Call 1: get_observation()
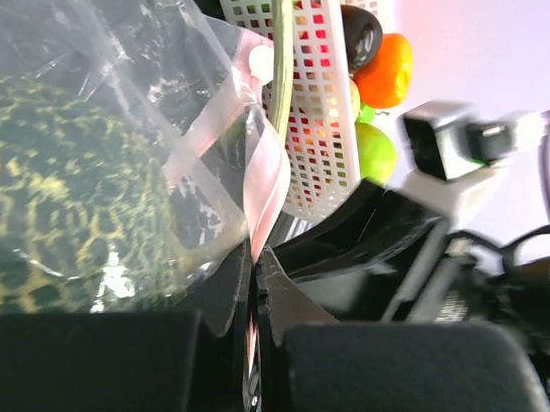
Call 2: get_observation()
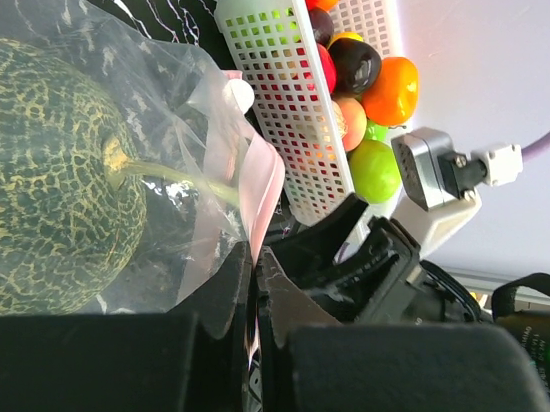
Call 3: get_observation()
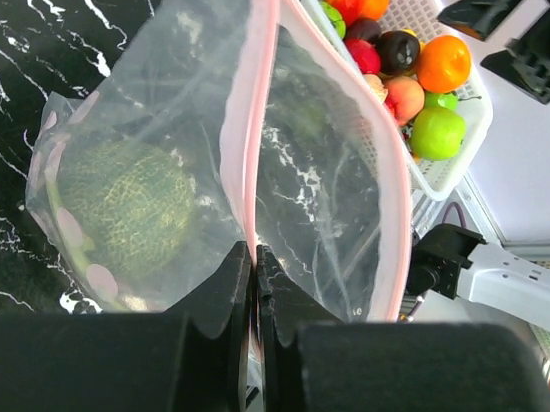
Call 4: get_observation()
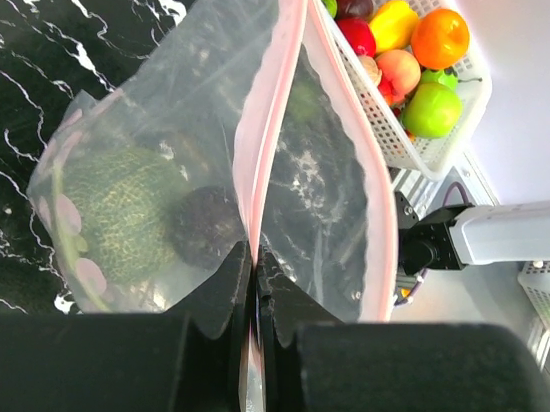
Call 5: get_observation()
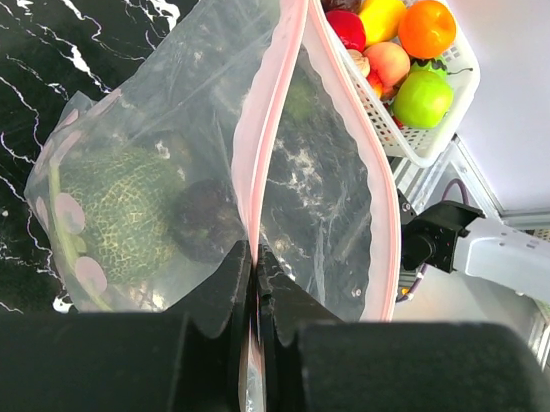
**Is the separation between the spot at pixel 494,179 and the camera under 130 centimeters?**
yes

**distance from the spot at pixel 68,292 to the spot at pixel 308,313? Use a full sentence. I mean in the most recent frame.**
As the crow flies, the spot at pixel 68,292 to the spot at pixel 308,313 is 35.0 centimeters.

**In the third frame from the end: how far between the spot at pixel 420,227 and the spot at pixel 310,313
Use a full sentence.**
The 3D distance between the spot at pixel 420,227 and the spot at pixel 310,313 comes to 63.4 centimeters.

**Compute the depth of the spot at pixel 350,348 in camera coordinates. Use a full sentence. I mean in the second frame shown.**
From the lens, the spot at pixel 350,348 is about 3.3 centimeters away.

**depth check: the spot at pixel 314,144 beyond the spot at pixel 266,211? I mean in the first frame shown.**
yes

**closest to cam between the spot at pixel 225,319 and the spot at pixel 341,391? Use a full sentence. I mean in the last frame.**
Of the spot at pixel 225,319 and the spot at pixel 341,391, nearest the camera position is the spot at pixel 341,391.

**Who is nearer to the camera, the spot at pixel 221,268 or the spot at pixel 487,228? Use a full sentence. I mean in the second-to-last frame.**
Between the spot at pixel 221,268 and the spot at pixel 487,228, the one closer to the camera is the spot at pixel 221,268.

